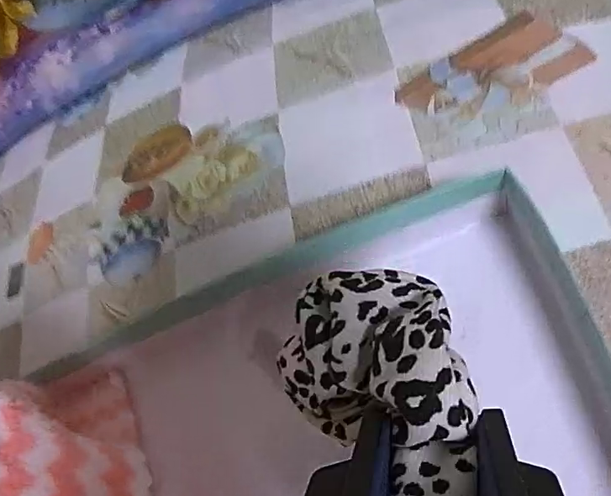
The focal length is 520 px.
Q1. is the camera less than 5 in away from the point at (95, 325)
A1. no

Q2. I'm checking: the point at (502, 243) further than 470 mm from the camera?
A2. no

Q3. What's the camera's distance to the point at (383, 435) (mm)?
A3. 103

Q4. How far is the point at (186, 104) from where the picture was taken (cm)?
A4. 31.4

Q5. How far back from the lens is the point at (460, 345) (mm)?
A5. 184

